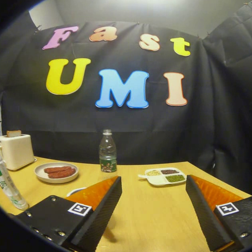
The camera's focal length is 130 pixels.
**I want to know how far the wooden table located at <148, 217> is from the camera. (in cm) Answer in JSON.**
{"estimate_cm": 23.6}

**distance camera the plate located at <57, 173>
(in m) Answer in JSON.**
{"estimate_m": 0.428}

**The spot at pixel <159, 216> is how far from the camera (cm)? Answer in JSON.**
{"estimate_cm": 23.2}

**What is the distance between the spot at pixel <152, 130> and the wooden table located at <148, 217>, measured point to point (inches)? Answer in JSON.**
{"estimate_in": 28.7}

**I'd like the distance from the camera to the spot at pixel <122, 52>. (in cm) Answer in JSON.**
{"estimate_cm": 89.5}

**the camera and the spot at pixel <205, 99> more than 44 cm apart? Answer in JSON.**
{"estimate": true}

